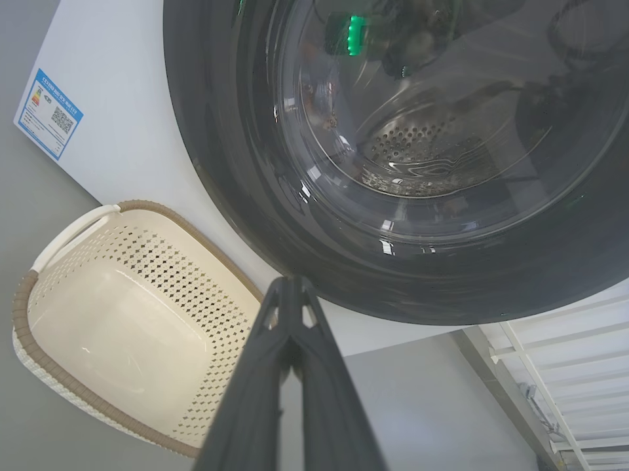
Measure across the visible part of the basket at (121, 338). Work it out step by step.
Real size ≈ 23.1 cm
Endpoints: (90, 413), (174, 213)
Size in pixels = sqrt((174 - 90)^2 + (413 - 213)^2) = 217 px
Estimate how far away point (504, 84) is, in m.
0.267
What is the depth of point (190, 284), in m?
0.480
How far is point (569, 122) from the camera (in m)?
0.255
